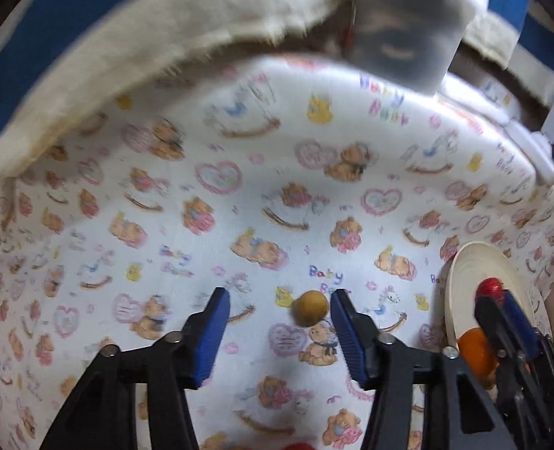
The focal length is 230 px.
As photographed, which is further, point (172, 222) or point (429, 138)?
point (172, 222)

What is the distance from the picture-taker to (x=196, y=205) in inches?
7.37

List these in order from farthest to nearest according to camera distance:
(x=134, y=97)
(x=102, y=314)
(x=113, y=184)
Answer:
(x=113, y=184) → (x=102, y=314) → (x=134, y=97)

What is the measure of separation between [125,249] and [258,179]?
14.0 centimetres

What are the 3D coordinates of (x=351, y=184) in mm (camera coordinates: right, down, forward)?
(56, -31, 165)

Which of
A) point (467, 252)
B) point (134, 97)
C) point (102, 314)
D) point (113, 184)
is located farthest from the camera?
point (467, 252)

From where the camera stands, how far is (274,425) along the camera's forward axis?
0.110 m

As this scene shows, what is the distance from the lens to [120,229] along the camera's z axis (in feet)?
0.622

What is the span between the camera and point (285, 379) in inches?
5.26

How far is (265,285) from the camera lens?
0.584 feet

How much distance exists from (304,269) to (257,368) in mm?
89

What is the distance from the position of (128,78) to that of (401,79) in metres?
0.157

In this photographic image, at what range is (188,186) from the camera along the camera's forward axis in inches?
6.87

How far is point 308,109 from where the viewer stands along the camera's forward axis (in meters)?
0.122

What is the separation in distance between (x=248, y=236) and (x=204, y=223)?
4.1cm

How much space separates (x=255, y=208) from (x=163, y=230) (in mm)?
89

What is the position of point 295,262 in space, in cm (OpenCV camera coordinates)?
(1.6, 3.2, 19.3)

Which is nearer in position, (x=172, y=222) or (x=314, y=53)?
(x=314, y=53)

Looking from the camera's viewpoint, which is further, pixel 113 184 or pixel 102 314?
pixel 113 184

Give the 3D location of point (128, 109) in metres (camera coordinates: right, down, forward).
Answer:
(-0.102, -0.081, 0.121)

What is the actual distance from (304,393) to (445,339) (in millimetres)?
141

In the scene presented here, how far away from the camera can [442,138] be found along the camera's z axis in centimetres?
12.0

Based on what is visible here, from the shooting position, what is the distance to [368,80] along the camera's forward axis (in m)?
0.109
